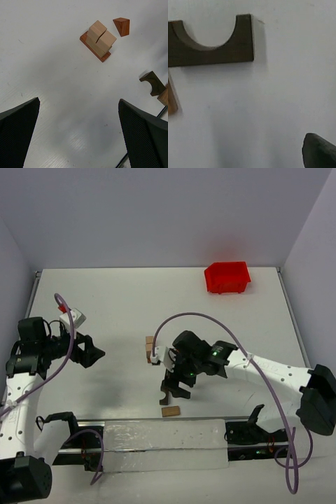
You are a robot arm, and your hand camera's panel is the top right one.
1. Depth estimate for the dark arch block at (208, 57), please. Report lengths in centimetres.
About 20.4 centimetres
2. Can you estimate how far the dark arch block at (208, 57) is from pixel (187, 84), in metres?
About 0.043 metres
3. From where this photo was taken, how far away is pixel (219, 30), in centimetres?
About 22.9 centimetres
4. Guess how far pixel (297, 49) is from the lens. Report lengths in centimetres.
About 23.0 centimetres
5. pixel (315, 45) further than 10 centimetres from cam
Yes
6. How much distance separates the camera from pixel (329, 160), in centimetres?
About 11.2 centimetres
